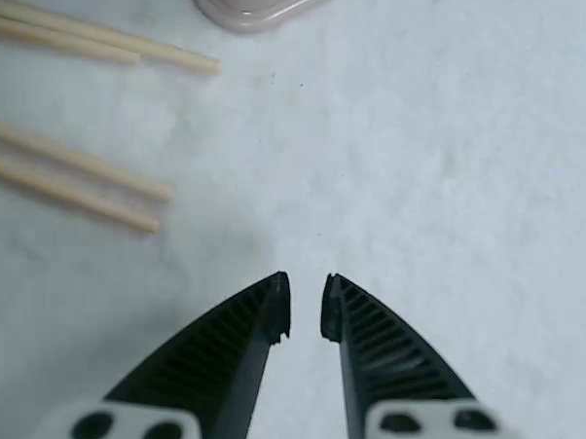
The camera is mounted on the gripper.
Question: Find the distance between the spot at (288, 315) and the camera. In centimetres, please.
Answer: 12.3 centimetres

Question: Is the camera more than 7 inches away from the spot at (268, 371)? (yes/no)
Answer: no

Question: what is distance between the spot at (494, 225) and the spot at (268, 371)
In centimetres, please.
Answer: 10.7 centimetres

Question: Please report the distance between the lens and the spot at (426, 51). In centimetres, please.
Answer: 18.2 centimetres

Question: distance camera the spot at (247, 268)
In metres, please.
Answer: 0.144 metres

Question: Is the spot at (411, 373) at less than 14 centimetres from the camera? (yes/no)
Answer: yes

